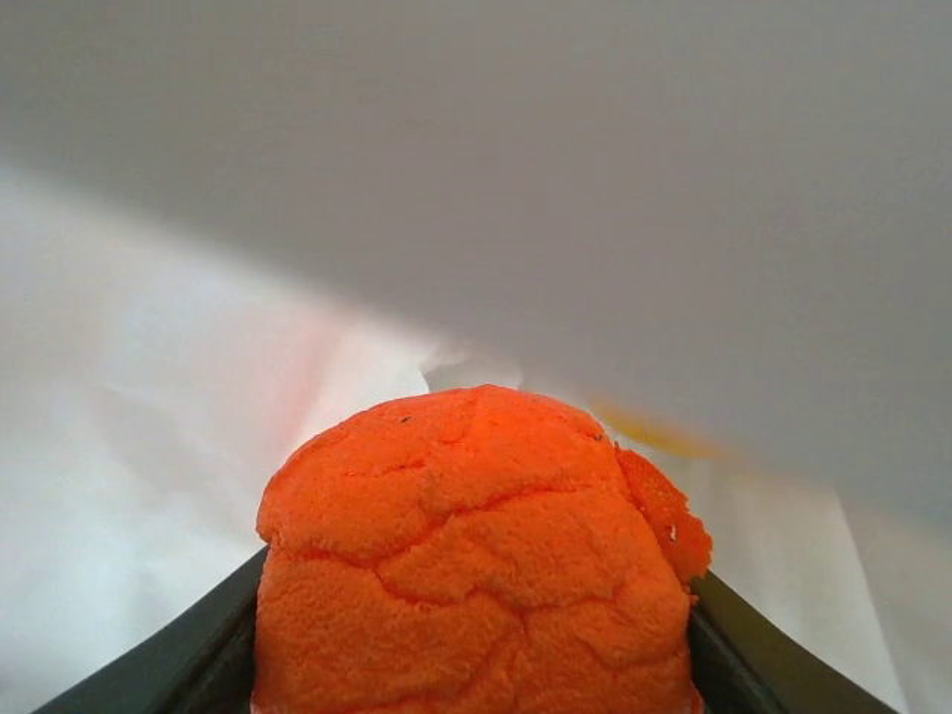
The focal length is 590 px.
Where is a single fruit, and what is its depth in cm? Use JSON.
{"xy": [470, 565], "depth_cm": 7.0}
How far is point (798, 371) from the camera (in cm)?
16.4
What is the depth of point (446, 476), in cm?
7.4
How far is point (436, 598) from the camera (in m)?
0.068
